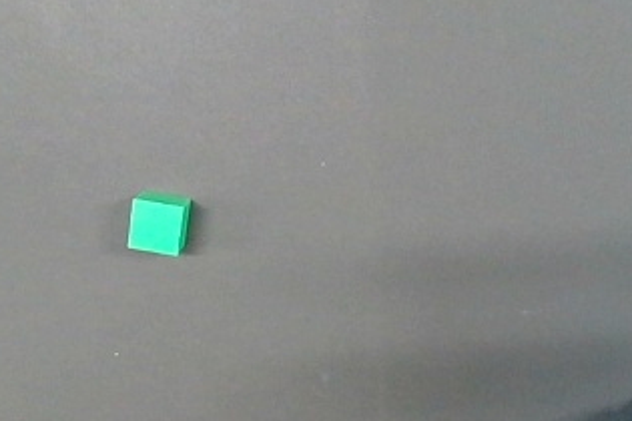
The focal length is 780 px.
For the green cube @ (159,215), is its width over 8.5 centimetres? (Y/N)
Answer: N.
Depth reading at the green cube @ (159,215)?
Answer: 53.1 centimetres.
